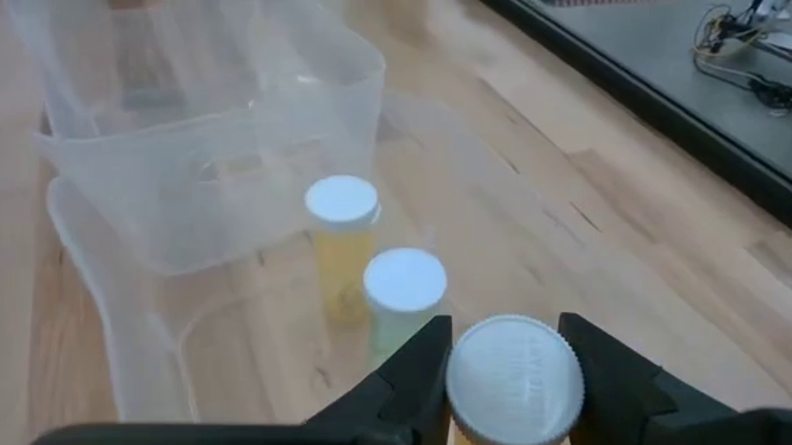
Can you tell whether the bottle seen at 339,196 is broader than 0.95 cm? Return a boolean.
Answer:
true
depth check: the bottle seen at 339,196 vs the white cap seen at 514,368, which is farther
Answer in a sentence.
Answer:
The more distant is the bottle.
